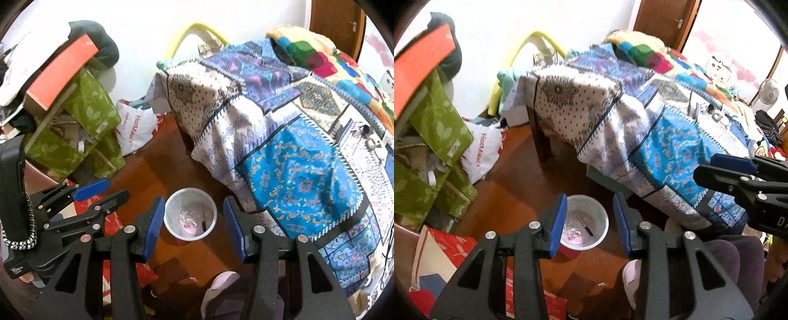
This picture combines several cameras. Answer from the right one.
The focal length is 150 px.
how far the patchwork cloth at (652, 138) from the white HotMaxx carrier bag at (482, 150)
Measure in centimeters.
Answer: 71.3cm.
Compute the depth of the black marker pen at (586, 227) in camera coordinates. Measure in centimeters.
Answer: 57.9cm.
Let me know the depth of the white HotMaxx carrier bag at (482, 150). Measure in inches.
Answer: 23.2in.
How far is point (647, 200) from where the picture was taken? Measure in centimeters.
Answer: 39.5cm.
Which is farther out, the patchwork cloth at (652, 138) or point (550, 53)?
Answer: Point (550, 53).
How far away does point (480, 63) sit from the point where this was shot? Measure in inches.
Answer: 22.0in.
